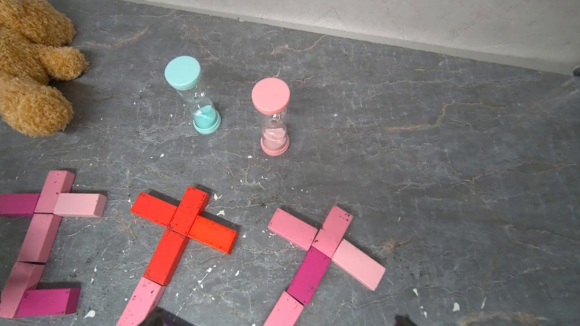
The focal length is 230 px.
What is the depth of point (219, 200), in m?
0.328
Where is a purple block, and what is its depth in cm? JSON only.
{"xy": [312, 270], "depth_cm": 28.1}
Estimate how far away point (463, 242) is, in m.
0.297
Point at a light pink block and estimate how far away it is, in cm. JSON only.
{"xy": [287, 226], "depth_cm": 29.9}
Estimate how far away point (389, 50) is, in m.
0.405
